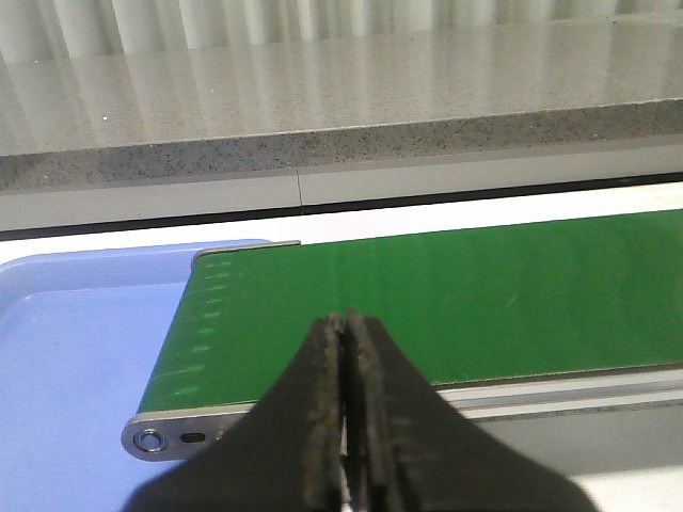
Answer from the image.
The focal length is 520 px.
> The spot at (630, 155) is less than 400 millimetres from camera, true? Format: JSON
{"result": false}
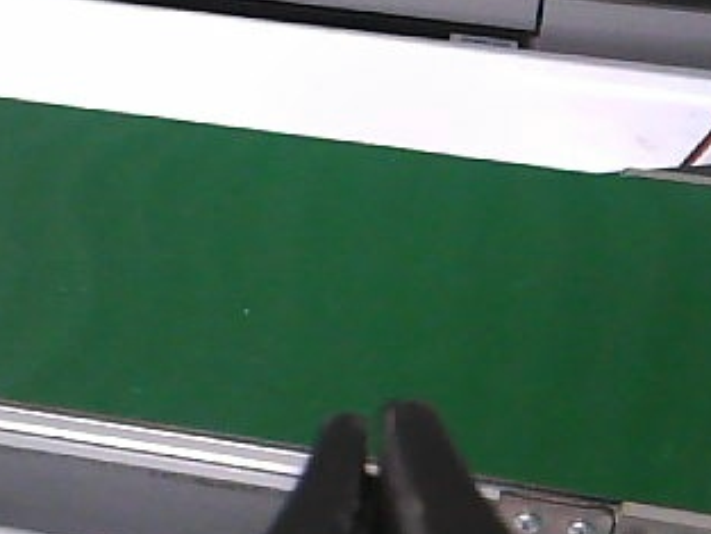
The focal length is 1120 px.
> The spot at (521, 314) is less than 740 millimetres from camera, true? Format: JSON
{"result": true}
